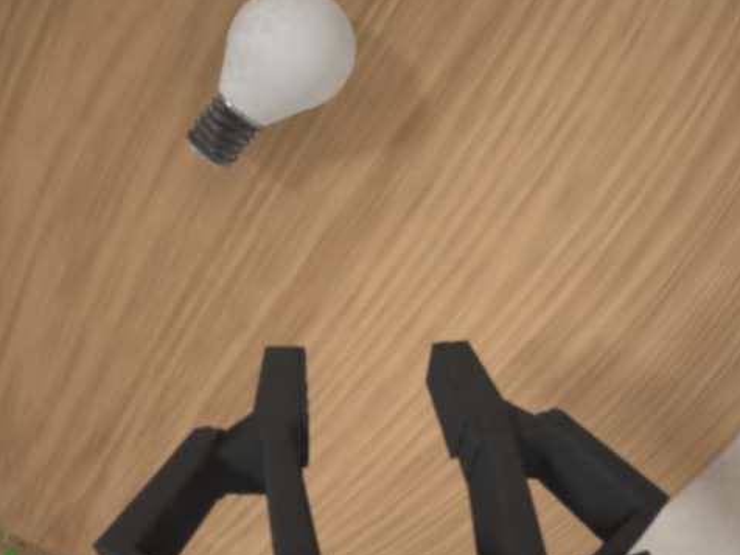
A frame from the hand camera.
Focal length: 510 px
Input: distance from camera to the bulb? Give it in cm. A rough figure will do. Answer in JSON.
Output: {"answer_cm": 18}
Input: how to center the jaws on the bulb? left or right, up or down, how much
Give it in cm. A rough figure will do. Answer in JSON. Positive means right and down.
Output: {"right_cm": -3, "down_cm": -7}
Input: need to line the fingers up with pixel (x=616, y=224), which way, left or right? Answer in JSON.
Output: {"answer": "right"}
